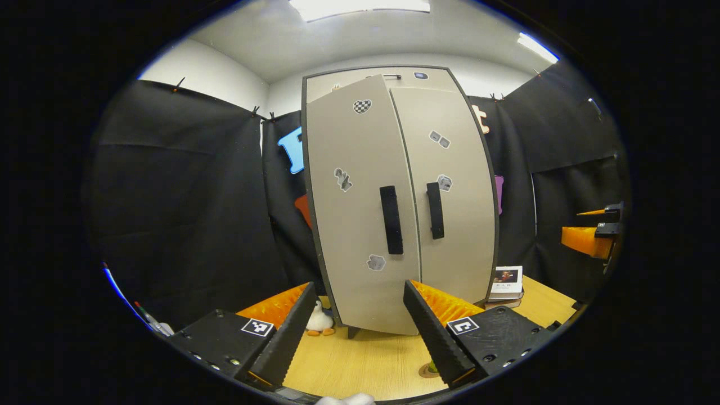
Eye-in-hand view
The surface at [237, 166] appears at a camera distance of 82.3 centimeters.
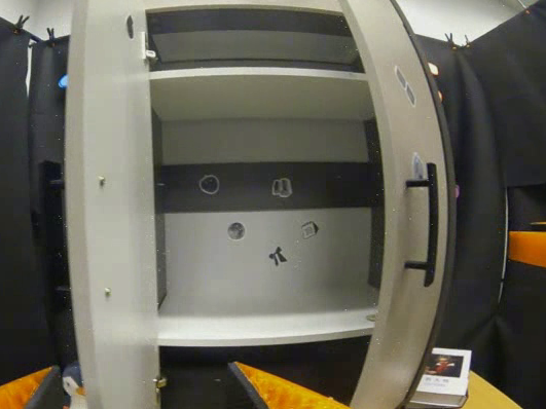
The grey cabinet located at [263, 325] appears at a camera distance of 52.8 centimeters.
